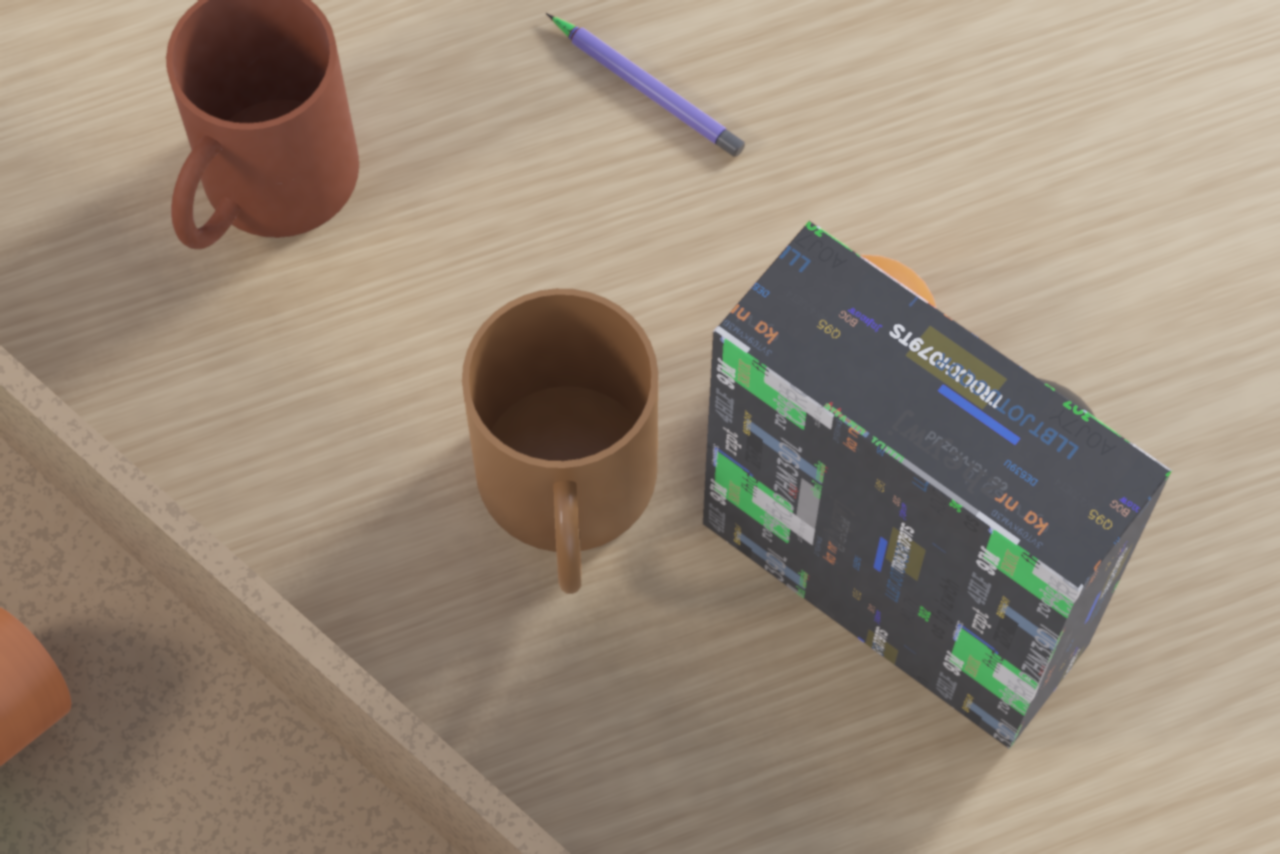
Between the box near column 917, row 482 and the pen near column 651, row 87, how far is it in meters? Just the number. 0.36
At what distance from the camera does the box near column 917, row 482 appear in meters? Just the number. 1.02
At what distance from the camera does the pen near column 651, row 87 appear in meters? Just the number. 1.31
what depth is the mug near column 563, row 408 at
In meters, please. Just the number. 1.25
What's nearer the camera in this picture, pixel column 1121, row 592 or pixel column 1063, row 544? pixel column 1063, row 544
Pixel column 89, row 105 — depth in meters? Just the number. 1.32
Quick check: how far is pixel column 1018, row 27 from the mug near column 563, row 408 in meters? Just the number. 0.30
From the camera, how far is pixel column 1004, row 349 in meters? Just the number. 1.27
